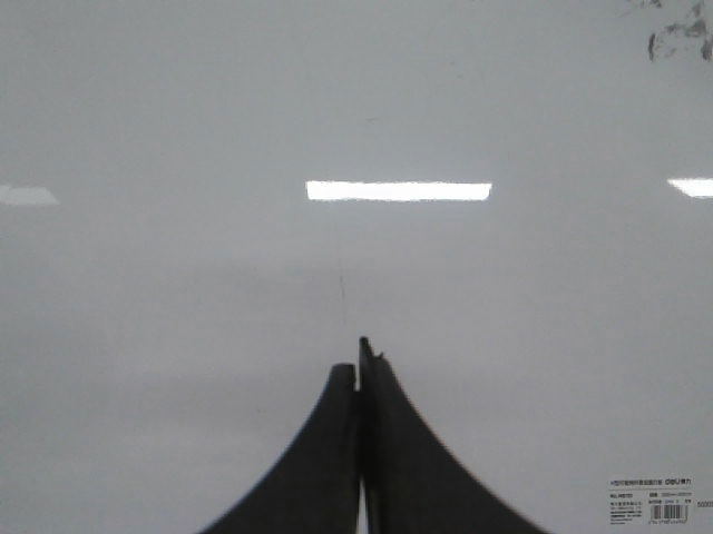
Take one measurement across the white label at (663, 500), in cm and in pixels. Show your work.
Physical size ≈ 4.9 cm
Edges: (608, 500), (694, 500)
Size in pixels = 694 − 608 = 86 px
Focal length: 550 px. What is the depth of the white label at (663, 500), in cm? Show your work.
Depth = focal length × physical size ÷ size in pixels = 550 × 4.9 ÷ 86 = 31.3 cm
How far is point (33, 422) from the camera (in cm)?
32.1
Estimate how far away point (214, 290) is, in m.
0.316
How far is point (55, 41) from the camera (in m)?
0.314
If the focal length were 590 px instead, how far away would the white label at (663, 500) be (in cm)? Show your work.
Depth = focal length × physical size ÷ size in pixels = 590 × 4.9 ÷ 86 = 33.6 cm
